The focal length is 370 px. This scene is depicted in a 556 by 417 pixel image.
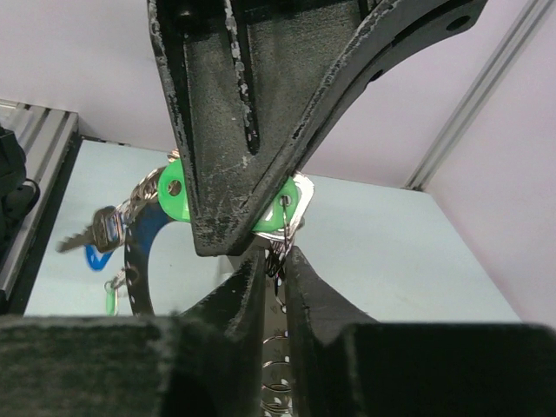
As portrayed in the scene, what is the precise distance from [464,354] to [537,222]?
0.71 metres

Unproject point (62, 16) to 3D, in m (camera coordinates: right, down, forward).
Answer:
(-0.318, -0.284, 0.545)

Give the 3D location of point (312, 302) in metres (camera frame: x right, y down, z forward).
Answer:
(0.008, 0.022, 0.087)

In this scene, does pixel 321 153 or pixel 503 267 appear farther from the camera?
pixel 321 153

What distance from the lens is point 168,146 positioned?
720 millimetres

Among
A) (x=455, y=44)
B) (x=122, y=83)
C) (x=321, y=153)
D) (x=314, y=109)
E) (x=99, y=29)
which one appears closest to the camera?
(x=314, y=109)

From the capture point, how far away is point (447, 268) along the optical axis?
0.65 m

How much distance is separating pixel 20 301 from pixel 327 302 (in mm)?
411

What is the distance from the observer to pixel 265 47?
0.11 m

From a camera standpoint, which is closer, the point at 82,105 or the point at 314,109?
the point at 314,109

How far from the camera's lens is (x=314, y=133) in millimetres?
111

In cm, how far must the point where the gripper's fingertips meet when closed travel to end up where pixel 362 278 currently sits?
44.5

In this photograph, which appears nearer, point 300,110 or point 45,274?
point 300,110

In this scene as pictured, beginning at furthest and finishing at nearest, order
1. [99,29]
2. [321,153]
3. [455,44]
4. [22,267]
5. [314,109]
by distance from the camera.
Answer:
[321,153] > [455,44] > [99,29] > [22,267] > [314,109]

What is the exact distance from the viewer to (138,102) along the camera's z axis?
65.3 cm

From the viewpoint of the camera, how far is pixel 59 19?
21.54 inches

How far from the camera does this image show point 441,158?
2.719 ft

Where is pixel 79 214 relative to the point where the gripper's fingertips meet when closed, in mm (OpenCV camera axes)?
(-260, -10, 339)

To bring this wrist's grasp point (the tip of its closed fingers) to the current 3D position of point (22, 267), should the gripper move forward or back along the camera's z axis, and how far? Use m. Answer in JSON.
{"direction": "forward", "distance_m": 0.260}

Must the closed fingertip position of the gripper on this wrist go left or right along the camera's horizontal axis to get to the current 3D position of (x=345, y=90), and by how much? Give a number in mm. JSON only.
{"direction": "right", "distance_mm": 22}

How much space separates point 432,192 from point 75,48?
75.1 centimetres

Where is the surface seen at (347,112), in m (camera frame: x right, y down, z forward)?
(0.138, -0.190, 0.740)

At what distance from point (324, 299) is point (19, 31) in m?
0.67

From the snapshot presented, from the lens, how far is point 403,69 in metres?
0.70

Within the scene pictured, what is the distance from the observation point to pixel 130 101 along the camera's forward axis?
650mm

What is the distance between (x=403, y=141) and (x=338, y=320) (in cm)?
80.1

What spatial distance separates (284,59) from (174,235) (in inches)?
17.05
